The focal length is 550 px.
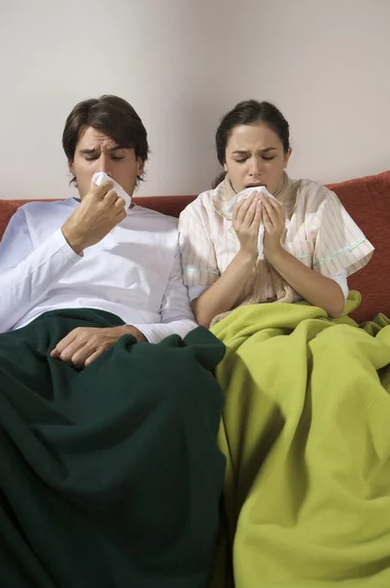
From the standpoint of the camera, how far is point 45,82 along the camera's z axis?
1.52 meters

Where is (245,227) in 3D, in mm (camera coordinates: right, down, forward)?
(108, -141, 1160)

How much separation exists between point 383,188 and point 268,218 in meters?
0.49

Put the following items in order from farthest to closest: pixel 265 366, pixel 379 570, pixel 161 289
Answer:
1. pixel 161 289
2. pixel 265 366
3. pixel 379 570

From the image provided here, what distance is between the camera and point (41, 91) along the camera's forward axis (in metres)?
1.53

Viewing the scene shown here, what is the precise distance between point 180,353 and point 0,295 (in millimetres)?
482

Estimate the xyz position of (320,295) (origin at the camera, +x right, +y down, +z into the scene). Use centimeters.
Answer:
(27, 0, 119)

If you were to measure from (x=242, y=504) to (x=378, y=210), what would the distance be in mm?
946

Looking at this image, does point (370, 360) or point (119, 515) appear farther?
point (370, 360)

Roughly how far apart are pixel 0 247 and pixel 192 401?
0.73 metres

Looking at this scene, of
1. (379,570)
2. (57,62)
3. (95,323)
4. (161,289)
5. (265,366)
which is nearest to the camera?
(379,570)

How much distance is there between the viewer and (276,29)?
1.58 m

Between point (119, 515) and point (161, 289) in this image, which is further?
point (161, 289)

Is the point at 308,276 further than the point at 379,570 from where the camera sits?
Yes

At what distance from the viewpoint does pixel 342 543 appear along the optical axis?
2.32ft

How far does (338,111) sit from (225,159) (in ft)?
1.61

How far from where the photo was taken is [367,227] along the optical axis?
146 centimetres

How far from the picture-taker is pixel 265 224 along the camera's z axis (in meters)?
1.16

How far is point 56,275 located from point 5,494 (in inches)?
20.5

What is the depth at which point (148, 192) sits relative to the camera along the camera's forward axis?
64.3 inches

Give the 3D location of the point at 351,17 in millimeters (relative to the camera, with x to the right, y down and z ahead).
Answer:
(458, -806, 1595)

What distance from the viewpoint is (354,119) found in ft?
5.40

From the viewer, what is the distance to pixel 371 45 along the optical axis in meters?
1.61
